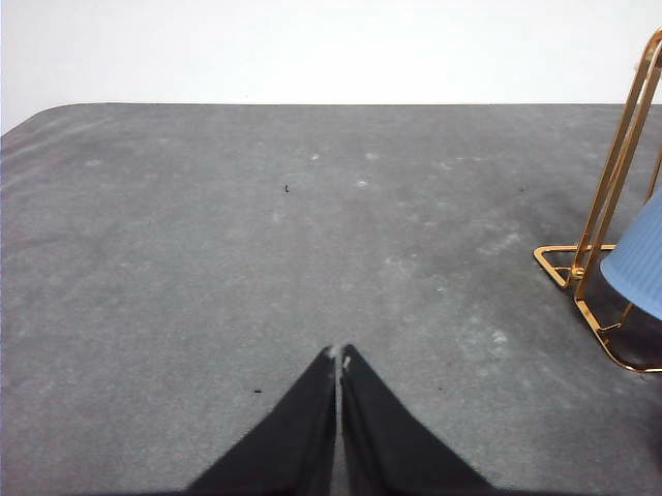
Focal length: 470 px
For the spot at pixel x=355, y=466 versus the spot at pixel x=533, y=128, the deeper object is the spot at pixel x=533, y=128.
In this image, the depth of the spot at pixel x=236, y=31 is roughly twenty-six inches.
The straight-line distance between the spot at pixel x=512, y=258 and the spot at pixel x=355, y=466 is twelve inches.
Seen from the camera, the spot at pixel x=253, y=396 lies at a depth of ten inches.
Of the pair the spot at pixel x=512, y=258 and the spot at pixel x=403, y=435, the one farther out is the spot at pixel x=512, y=258.
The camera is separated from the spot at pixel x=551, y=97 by twenty-nine inches.
